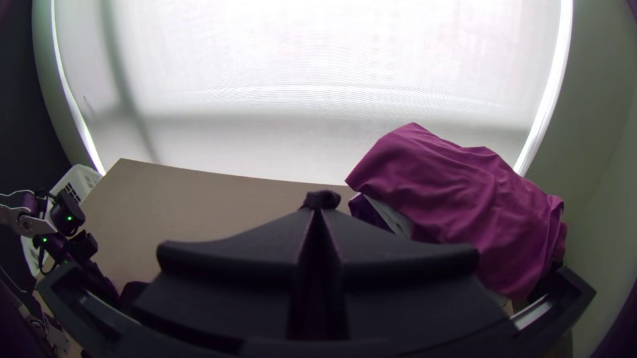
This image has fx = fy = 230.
Input: Give me the range from the camera to the surface at (434, 51).
Output: 0.423 m
Input: For this image, is the camera closer to the surface at (249, 60) or not, when compared with the surface at (503, 190)? Answer yes or no.
Output: no
Input: Depth-wise, how much farther is the surface at (220, 48) than the surface at (513, 172)?
Output: 0.241 m
Input: Using depth, how far is the surface at (308, 12) from the surface at (220, 48)?
Output: 0.228 m
Input: depth of the surface at (484, 76)
Output: 0.433 m
Input: From this vantage point, how far off is the surface at (308, 12)?
Output: 0.409 m
